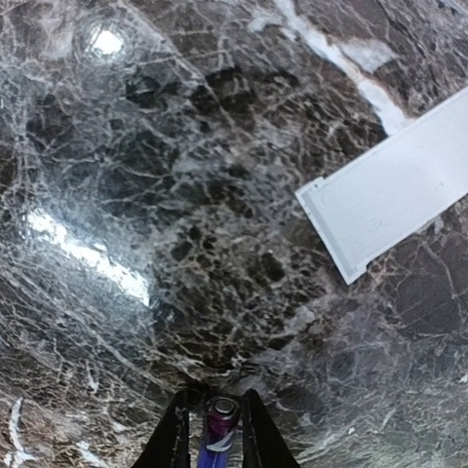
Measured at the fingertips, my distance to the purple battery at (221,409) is 0.005m.
